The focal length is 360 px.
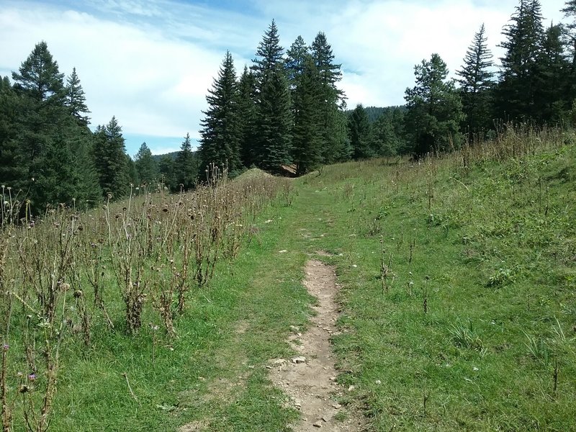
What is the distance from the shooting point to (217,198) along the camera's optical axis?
8562 millimetres

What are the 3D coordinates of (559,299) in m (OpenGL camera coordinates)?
(3.61, -1.12, -4.81)

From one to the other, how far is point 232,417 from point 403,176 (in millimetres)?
14214

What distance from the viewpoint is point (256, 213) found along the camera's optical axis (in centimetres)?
1291

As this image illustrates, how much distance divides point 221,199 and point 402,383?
597 cm

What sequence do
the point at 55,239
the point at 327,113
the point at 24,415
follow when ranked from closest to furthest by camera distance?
the point at 24,415, the point at 55,239, the point at 327,113

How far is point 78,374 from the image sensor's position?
3783 mm

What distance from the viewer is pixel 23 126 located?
34062 mm

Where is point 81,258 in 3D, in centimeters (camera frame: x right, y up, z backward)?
(-354, -72, -621)

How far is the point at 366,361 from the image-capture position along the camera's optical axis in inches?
168

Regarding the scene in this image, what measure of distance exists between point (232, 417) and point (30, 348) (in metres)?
1.94

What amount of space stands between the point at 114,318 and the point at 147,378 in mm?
1343

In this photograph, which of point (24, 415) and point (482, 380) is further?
point (482, 380)

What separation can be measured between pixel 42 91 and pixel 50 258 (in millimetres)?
39860

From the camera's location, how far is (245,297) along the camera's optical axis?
6309mm

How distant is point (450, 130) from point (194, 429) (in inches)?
1435

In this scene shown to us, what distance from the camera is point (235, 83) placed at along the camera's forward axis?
38.6 m

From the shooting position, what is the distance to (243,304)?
6016 mm

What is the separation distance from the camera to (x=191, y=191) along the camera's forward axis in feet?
33.5

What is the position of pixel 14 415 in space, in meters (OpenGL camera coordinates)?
(-2.38, -1.73, -3.15)

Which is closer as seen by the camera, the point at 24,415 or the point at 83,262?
the point at 24,415

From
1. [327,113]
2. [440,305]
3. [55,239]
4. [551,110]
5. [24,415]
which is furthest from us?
[327,113]
